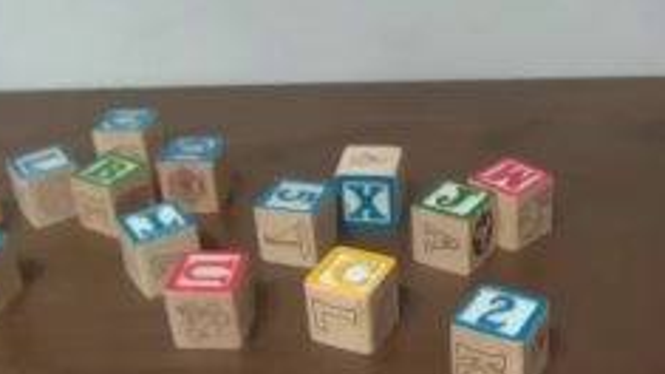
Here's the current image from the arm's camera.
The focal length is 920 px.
1. If the two objects switched spots, which would shift right in the camera's view, the red-lettered cube at (210, 307) or the yellow block at (349, 273)?
the red-lettered cube
2. Is it accurate to tell a viewer of this photo that the red-lettered cube at (210, 307) sits on the left side of the yellow block at (349, 273)?
yes
